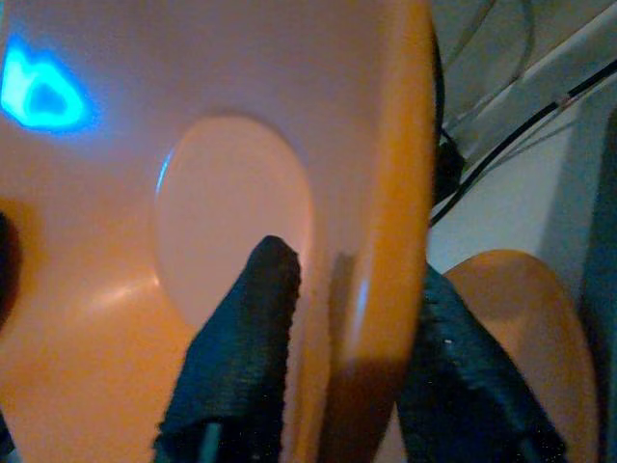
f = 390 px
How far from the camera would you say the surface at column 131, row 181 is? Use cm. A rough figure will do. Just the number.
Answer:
18
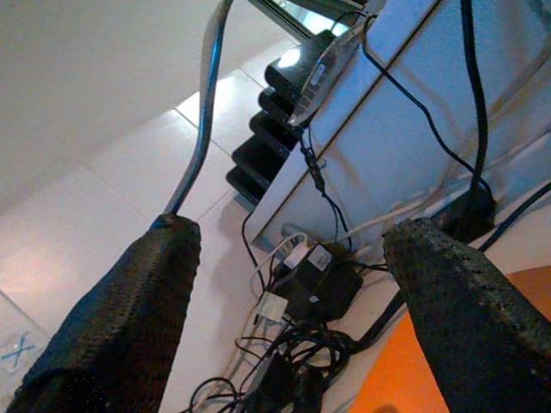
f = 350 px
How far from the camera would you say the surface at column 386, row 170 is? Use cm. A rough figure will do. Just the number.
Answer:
45
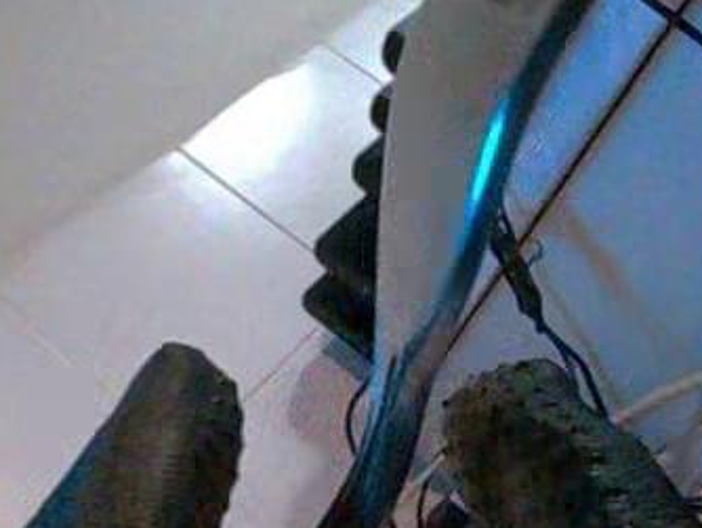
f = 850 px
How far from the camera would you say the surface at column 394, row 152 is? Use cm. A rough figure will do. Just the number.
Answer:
9
